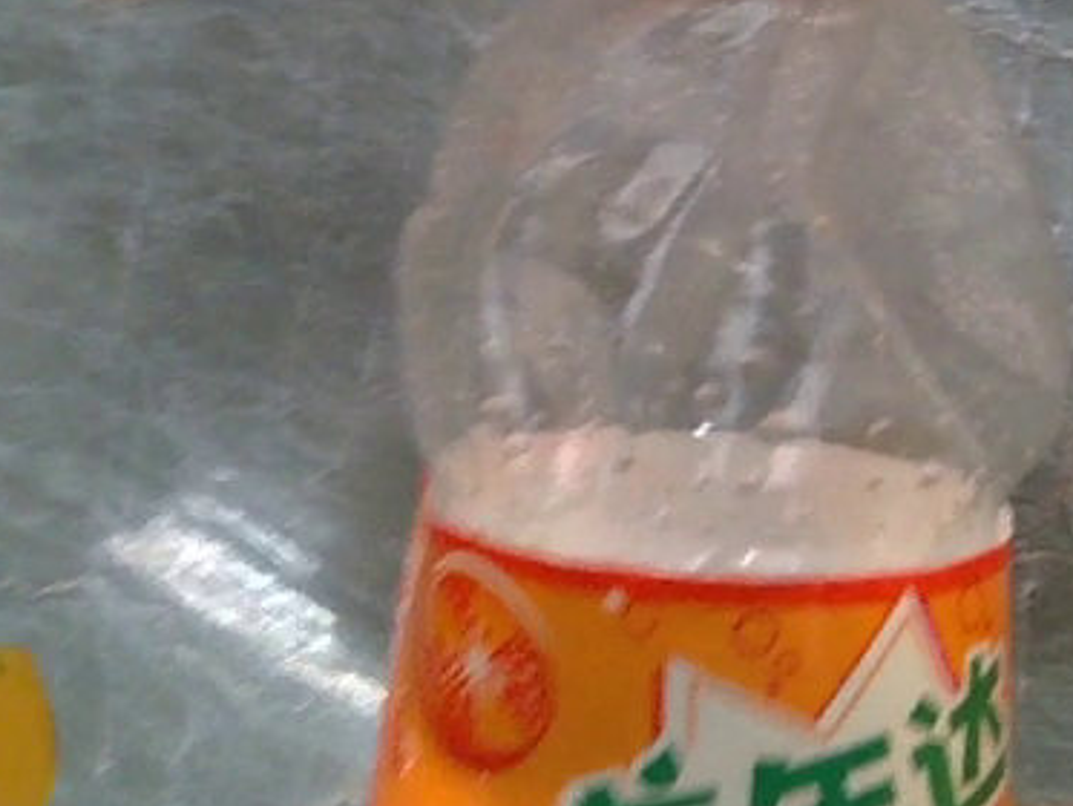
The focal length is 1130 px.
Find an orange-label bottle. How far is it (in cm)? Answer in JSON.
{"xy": [677, 775], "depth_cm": 7.2}
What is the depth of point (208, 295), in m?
0.14
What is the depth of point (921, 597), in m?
0.07
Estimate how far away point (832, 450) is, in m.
0.07
